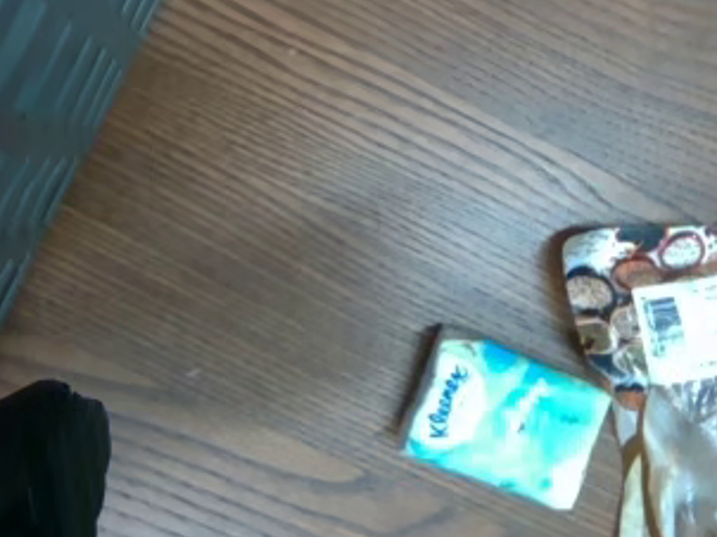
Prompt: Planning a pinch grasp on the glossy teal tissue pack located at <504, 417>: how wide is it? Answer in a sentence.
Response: The true width of the glossy teal tissue pack located at <504, 417> is 5.2 cm.

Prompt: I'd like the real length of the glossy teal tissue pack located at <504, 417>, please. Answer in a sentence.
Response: The real-world length of the glossy teal tissue pack located at <504, 417> comes to approximately 7.4 cm.

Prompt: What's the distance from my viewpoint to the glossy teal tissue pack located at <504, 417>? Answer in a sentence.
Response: The range from the camera to the glossy teal tissue pack located at <504, 417> is 30.9 cm.

